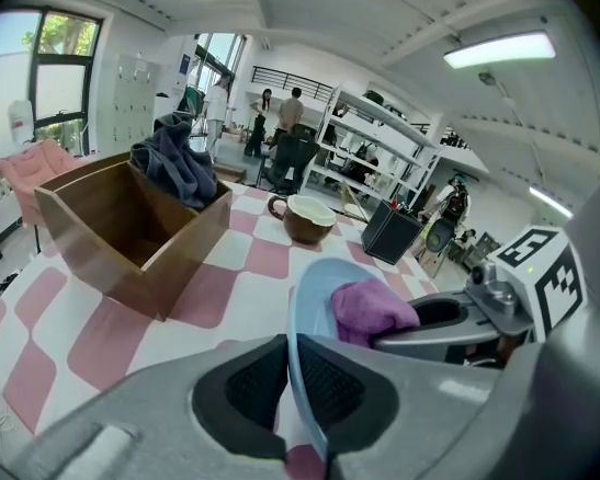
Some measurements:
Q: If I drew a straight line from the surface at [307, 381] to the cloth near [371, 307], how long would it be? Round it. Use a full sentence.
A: Measured in 3D, the distance from the surface at [307, 381] to the cloth near [371, 307] is 8 cm.
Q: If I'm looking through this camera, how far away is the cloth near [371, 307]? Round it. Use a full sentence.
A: The cloth near [371, 307] appears at a camera distance of 13 cm.
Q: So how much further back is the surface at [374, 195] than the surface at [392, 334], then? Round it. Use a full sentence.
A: Relative to the camera, the surface at [374, 195] is deeper than the surface at [392, 334] by 263 cm.
